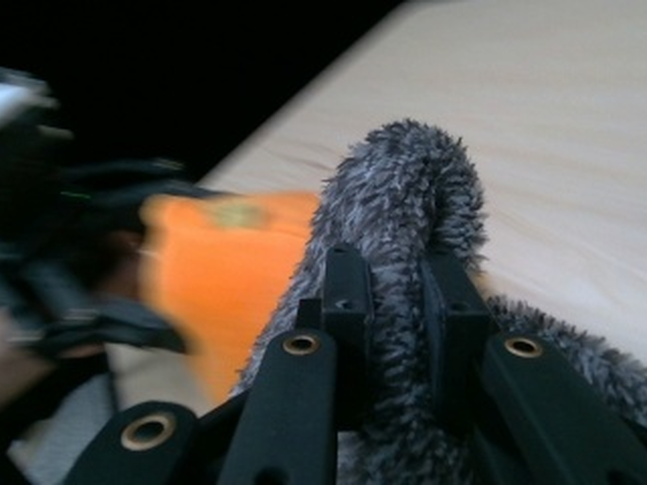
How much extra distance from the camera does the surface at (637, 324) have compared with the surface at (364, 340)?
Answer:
11.2 cm.
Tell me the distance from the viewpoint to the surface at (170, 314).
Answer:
16.2 cm.
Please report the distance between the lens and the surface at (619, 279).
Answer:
20.2 cm.
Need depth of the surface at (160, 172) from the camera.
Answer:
23.4 cm.
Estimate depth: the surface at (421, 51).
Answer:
51.1 cm.
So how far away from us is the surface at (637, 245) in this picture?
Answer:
20.9 cm.
